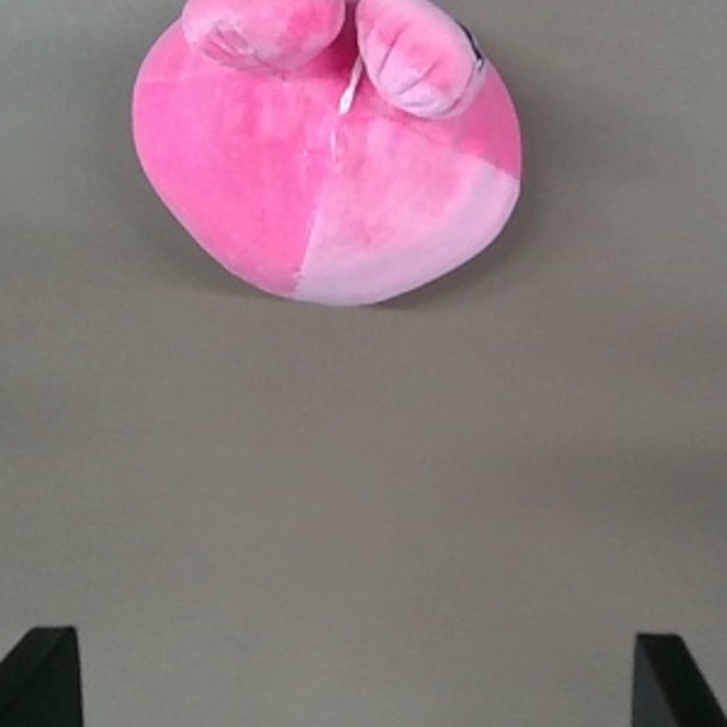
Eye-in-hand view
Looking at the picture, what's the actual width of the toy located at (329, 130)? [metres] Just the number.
0.164

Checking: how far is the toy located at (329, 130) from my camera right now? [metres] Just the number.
0.378

